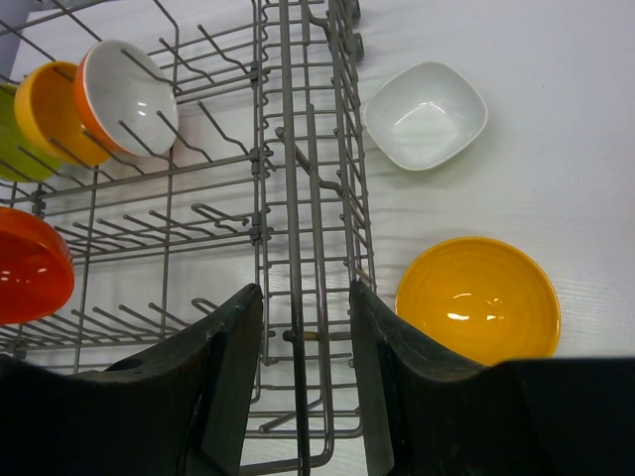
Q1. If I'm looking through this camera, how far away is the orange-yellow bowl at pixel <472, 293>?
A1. about 13.4 inches

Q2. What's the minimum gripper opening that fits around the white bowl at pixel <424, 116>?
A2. about 4.0 inches

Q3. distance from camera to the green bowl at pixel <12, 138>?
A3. about 17.3 inches

